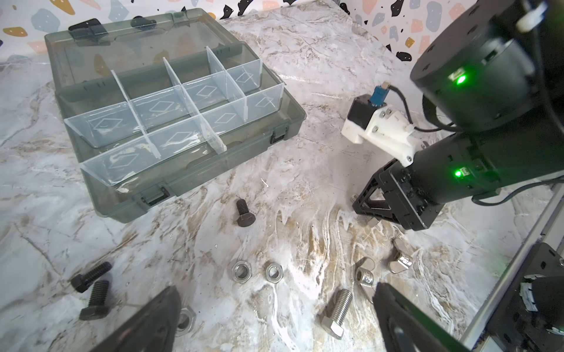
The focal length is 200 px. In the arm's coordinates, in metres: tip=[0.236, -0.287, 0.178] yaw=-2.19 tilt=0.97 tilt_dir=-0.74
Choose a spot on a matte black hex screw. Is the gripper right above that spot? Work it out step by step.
Matte black hex screw: at (97, 311)
Spot straight below the gripper: (256, 296)
Offset right in the picture: about -0.161 m
Offset up in the picture: about -0.012 m
Picture right, in the arm's axes = (cos(yaw), sin(yaw)) = (cos(-2.19), sin(-2.19)) = (-0.580, -0.814)
Picture up, in the arm's axes = (-sin(yaw), cos(yaw)) = (0.814, -0.580)
Move = offset right * picture right + offset up * picture up = -0.161 * (-0.580, -0.814) + (-0.012) * (0.814, -0.580) = (0.084, 0.138) m
Target = tip + move = (0.236, -0.287) + (0.084, 0.138) = (0.320, -0.149) m
Distance to move = sqrt(0.084^2 + 0.138^2) = 0.162 m
Lined up (within 0.02 m)? 0.162 >= 0.02, so no
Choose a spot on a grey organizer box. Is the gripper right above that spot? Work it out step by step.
Grey organizer box: at (173, 109)
Spot straight below the gripper: (256, 296)
Offset right in the picture: about -0.143 m
Offset up in the picture: about 0.244 m
Picture right, in the arm's axes = (cos(yaw), sin(yaw)) = (cos(-2.19), sin(-2.19)) = (-0.580, -0.814)
Picture up, in the arm's axes = (-sin(yaw), cos(yaw)) = (0.814, -0.580)
Move = offset right * picture right + offset up * picture up = -0.143 * (-0.580, -0.814) + 0.244 * (0.814, -0.580) = (0.282, -0.025) m
Target = tip + move = (0.236, -0.287) + (0.282, -0.025) = (0.518, -0.312) m
Distance to move = sqrt(0.282^2 + (-0.025)^2) = 0.283 m
Lined up (within 0.02 m)? 0.283 >= 0.02, so no
